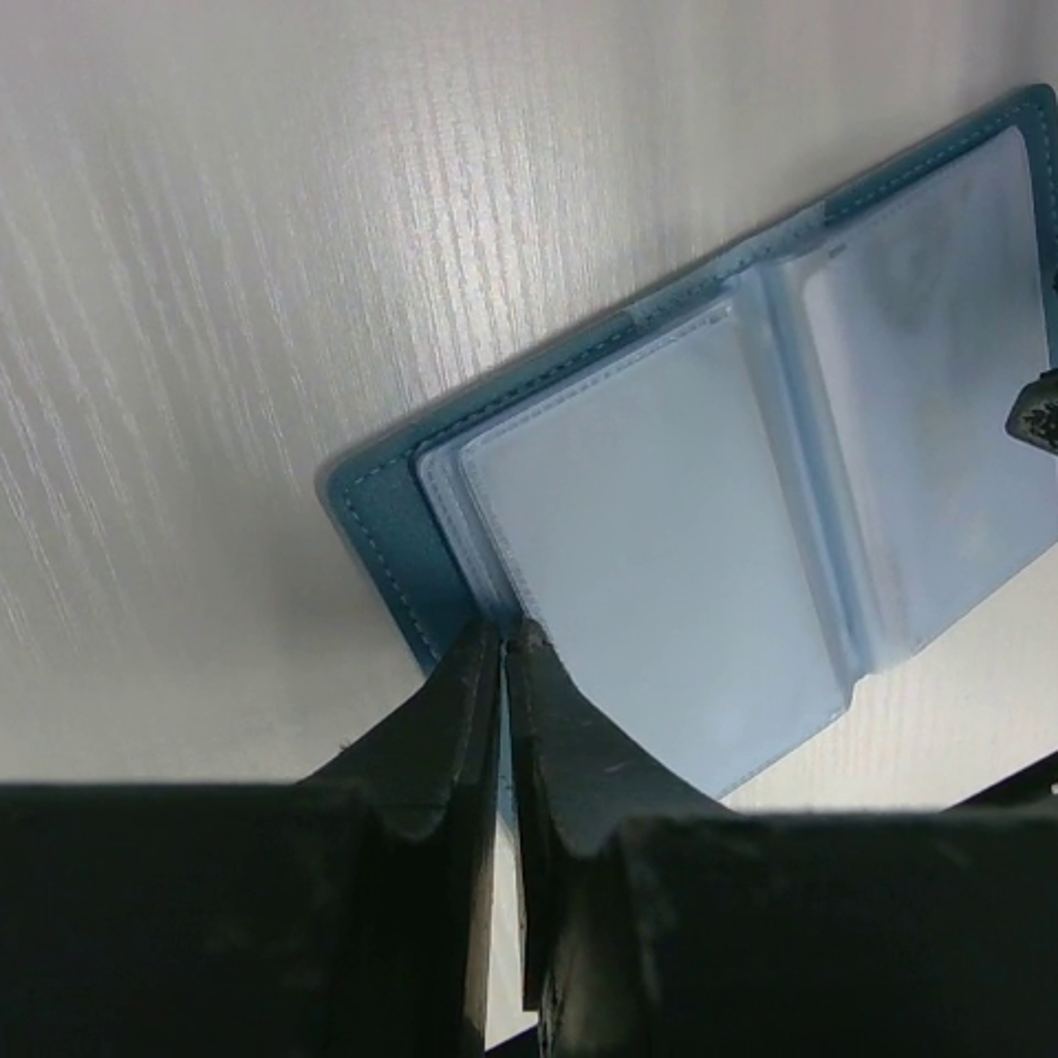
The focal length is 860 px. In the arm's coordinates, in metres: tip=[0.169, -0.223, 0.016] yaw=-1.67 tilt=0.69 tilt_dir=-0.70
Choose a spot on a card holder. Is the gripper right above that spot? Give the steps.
Card holder: pixel (752, 486)
Spot straight below the gripper: (489, 629)
Offset right in the picture ≈ 0.051 m
Offset up in the picture ≈ 0.022 m
Picture right, in the arm's axes = (cos(yaw), sin(yaw)) = (cos(-1.67), sin(-1.67)) = (-0.099, -0.995)
Picture up, in the arm's axes = (-sin(yaw), cos(yaw)) = (0.995, -0.099)
Move = offset right × picture right + offset up × picture up = 0.051 × (-0.099, -0.995) + 0.022 × (0.995, -0.099) = (0.017, -0.053) m
Goal = tip + move = (0.169, -0.223) + (0.017, -0.053) = (0.186, -0.276) m
Distance to move = √(0.017² + (-0.053)²) = 0.056 m
Lined up (within 0.02 m)? 0.056 ≥ 0.02, so no
